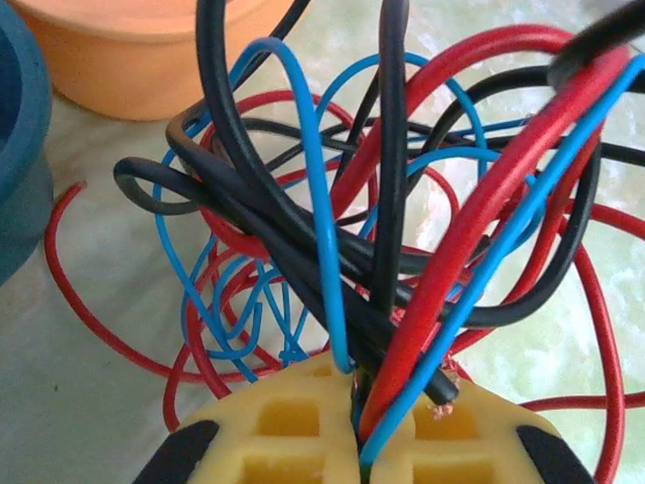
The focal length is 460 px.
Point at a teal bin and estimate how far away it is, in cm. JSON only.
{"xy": [20, 182], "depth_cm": 10.7}
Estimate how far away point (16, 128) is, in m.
0.108
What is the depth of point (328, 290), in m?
0.063
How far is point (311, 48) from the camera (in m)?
0.244
